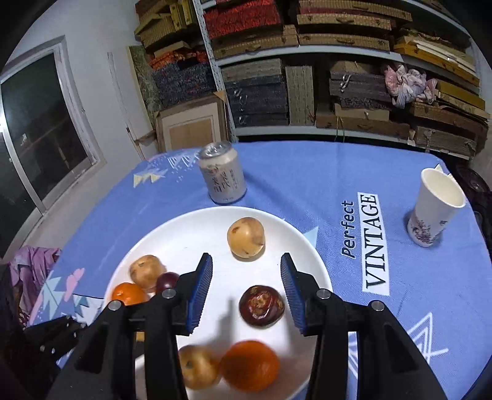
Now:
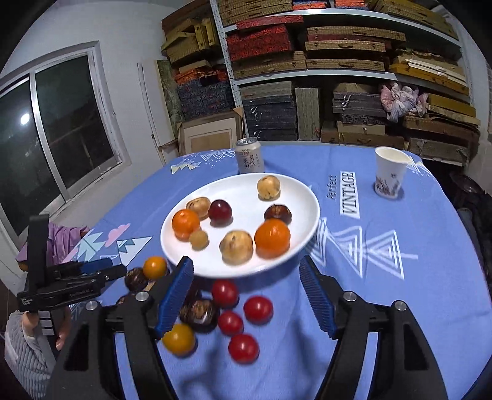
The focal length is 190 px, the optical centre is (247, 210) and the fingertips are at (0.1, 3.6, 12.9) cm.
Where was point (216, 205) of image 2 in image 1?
[163, 285]
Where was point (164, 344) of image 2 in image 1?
out of view
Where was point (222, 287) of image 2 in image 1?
out of view
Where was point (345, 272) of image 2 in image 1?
out of view
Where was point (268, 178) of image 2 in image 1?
[242, 228]
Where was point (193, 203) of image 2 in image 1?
[135, 271]
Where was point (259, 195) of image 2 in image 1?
[232, 252]
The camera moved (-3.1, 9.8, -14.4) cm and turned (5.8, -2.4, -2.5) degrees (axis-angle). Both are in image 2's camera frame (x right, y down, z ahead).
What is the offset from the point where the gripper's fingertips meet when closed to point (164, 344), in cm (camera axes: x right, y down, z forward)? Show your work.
Match in image 1: out of view, so can't triangulate
Estimated depth: about 14.7 cm
Right of the camera: about -8.7 cm
Down from the camera: about 14.1 cm
From the fingertips = (right, down, depth) - fingertips = (-8.7, 14.1, 14.7) - (0.1, 3.6, 12.9) = (-8.8, 10.5, 1.8) cm
Is that point where the fingertips would close? no
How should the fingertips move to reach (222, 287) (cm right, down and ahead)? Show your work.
Match in image 1: out of view, so can't triangulate
Estimated depth: about 19.8 cm
Right of the camera: about -2.8 cm
Down from the camera: about 8.6 cm
From the fingertips = (right, down, depth) - fingertips = (-2.8, 8.6, 19.8) - (0.1, 3.6, 12.9) = (-2.9, 5.0, 6.9) cm
Is that point where the fingertips would close? no
